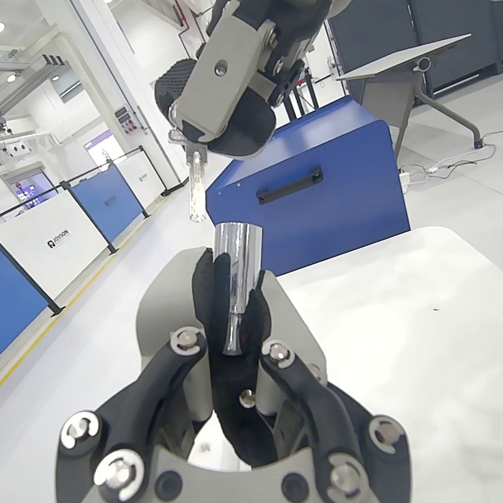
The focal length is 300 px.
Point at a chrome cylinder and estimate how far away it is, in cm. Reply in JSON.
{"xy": [235, 238], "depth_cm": 12.4}
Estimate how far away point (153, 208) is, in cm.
594.0
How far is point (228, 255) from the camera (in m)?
0.124
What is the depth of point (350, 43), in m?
3.260
